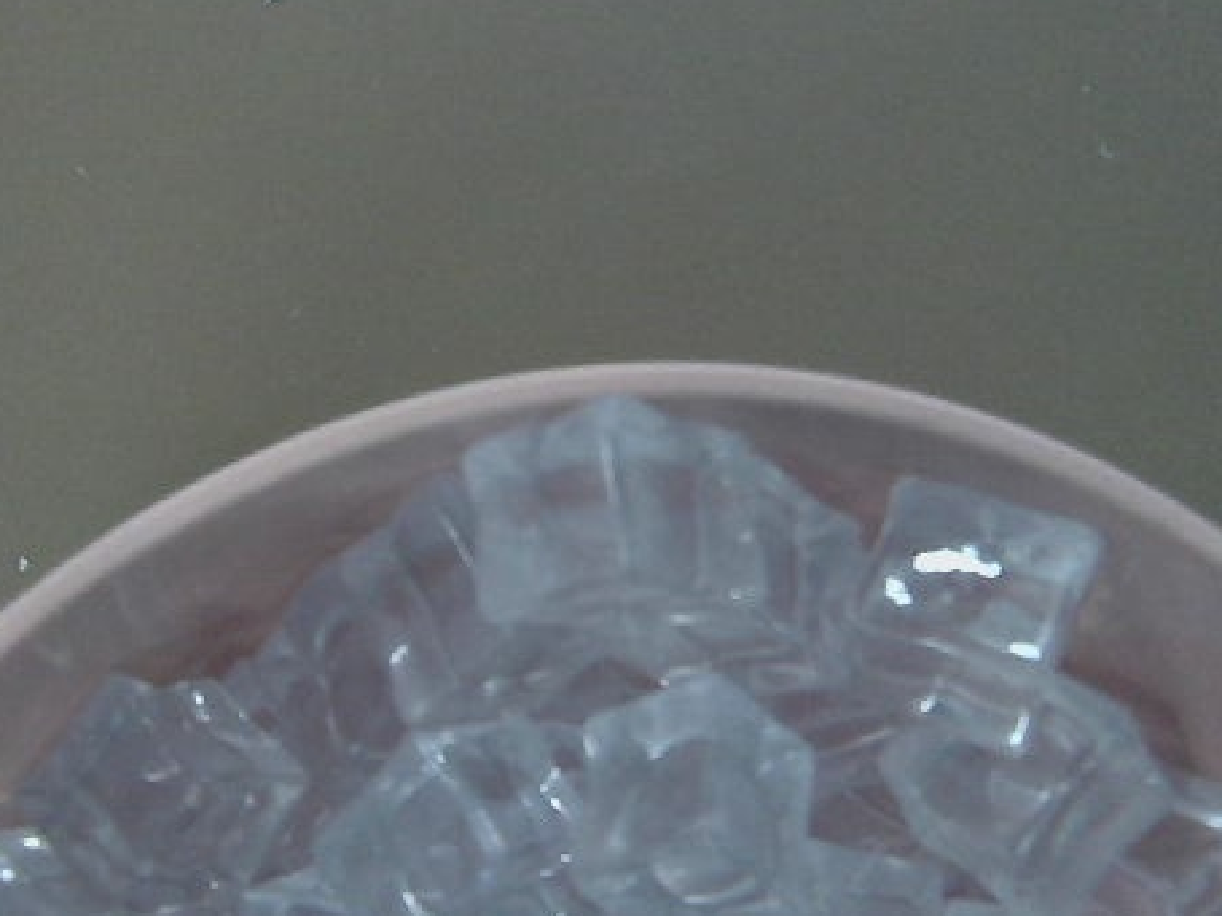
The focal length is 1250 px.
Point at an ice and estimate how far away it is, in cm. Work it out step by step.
Position in the image: (696, 780)
Opposite edges: (577, 823), (809, 766)
Span in the image = sqrt((809 - 577)**2 + (823 - 766)**2) = 239 px
Actual span ~ 2.9 cm
Distance = focal length * actual span / span in the image = 1250 * 2.9 / 239 = 15.2 cm
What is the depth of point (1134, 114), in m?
0.24
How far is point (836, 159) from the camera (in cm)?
23.3
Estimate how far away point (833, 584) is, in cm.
13.7
